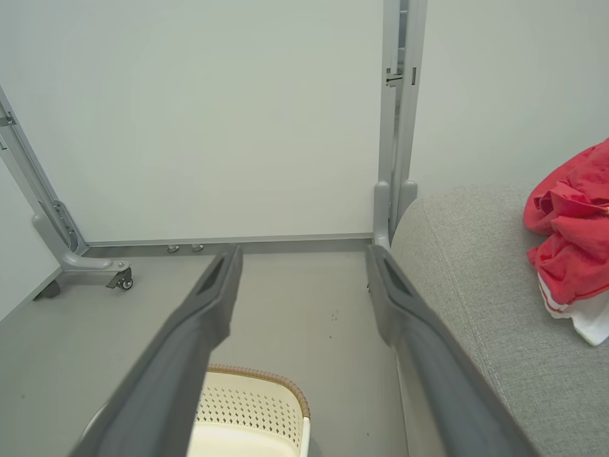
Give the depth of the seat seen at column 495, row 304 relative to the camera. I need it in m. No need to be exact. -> 0.31 metres
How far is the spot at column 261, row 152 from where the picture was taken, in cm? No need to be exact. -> 79 centimetres
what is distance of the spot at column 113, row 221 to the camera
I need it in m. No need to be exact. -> 0.94 metres
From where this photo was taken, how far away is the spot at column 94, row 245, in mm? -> 997 millimetres
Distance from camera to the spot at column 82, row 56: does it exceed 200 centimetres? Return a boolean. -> false
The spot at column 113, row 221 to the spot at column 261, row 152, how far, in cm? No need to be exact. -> 54 centimetres
